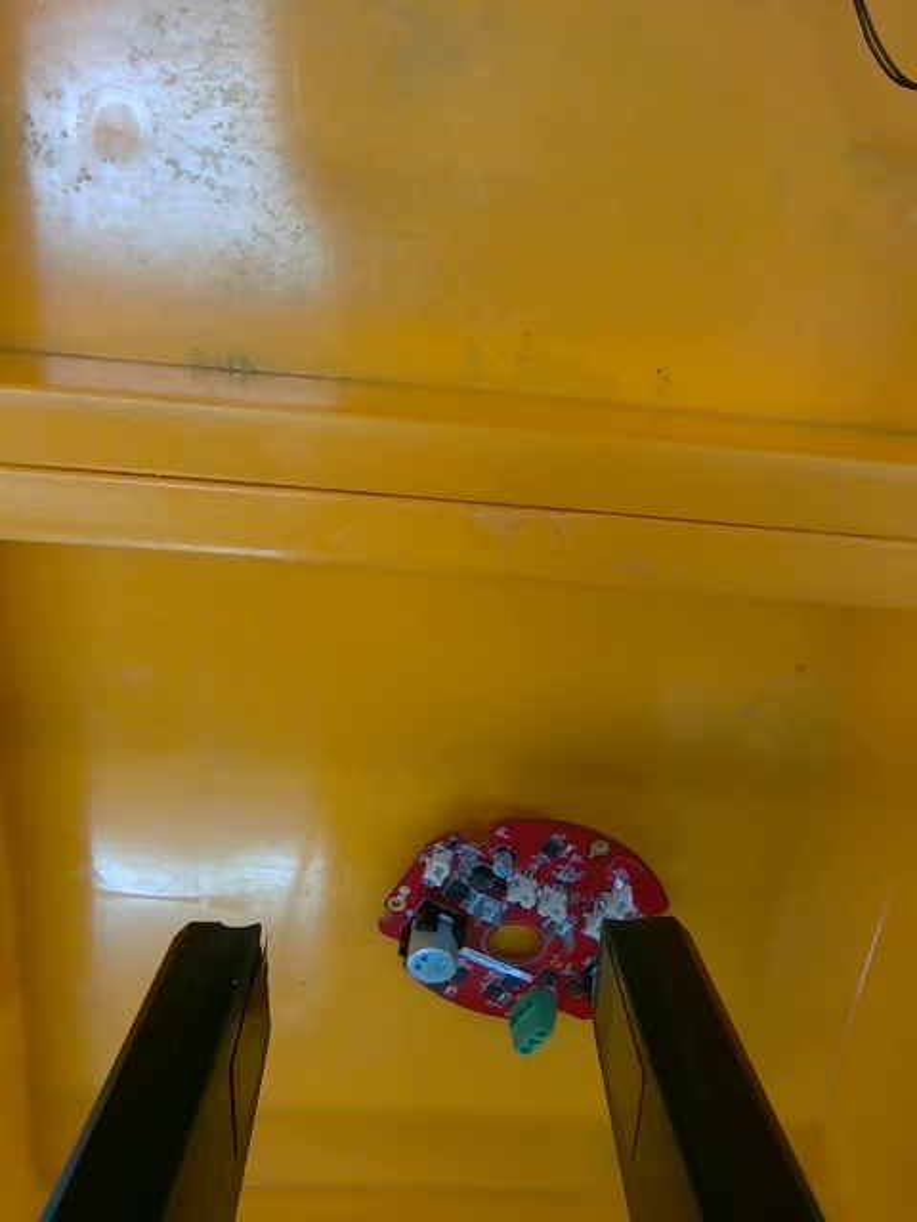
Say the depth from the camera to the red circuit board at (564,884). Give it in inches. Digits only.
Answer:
9
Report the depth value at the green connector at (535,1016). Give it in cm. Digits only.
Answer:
26
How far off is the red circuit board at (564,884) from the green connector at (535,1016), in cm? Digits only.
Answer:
6
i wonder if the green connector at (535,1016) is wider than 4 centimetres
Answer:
no
